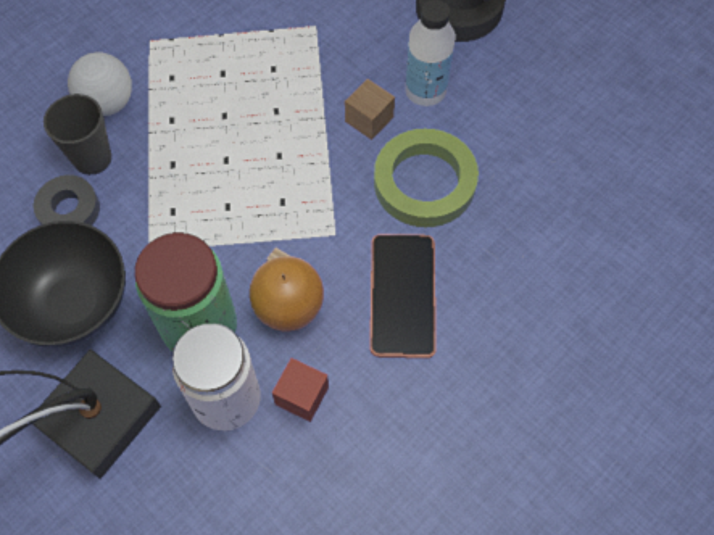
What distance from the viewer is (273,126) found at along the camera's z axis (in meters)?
1.049

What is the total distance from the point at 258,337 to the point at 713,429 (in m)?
0.469

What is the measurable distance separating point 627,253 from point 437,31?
317 mm

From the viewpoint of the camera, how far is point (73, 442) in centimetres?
84.7

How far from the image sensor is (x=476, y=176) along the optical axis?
99.2cm

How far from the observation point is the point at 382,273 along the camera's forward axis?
0.957 m

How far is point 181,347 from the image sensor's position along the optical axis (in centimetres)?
79.2

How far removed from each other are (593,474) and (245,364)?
0.360 meters

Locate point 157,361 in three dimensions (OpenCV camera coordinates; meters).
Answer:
(-0.212, 0.100, 0.920)

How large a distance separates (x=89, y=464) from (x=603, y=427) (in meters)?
0.511

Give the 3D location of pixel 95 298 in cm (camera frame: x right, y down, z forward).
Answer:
(-28.5, 3.4, 94.7)

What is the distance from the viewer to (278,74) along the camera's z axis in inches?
42.60

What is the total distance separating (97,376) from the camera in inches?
34.53

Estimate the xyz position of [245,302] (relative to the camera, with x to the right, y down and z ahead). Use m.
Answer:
(-0.121, 0.038, 0.951)

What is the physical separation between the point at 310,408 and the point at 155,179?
0.345 meters

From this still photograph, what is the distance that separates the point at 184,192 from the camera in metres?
1.010

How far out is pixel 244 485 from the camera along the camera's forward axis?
86.4 cm
